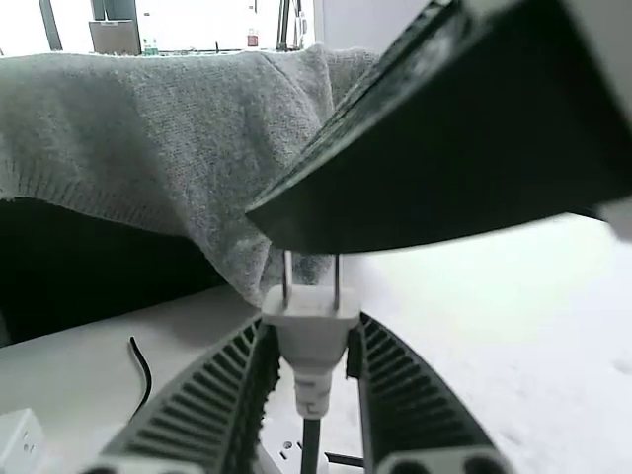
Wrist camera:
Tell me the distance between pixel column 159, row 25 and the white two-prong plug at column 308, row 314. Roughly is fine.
Close to 260 cm.

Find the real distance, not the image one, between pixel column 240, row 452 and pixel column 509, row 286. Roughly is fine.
Around 38 cm, point to point.

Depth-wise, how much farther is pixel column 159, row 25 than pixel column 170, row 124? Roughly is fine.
It's 198 cm farther away.

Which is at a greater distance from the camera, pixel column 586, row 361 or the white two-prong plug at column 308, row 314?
Farther: pixel column 586, row 361

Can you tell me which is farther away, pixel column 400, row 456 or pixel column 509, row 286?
It's pixel column 509, row 286.

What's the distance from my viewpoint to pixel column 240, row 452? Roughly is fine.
Somewhere near 9 cm.

